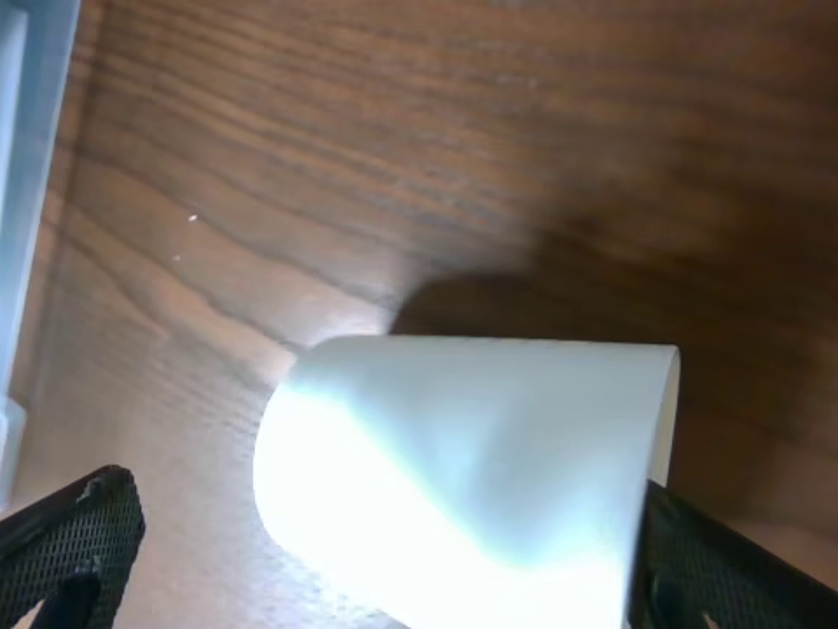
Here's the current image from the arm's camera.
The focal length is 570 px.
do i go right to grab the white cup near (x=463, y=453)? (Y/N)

Y.

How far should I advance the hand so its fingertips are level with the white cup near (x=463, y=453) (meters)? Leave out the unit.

0.011

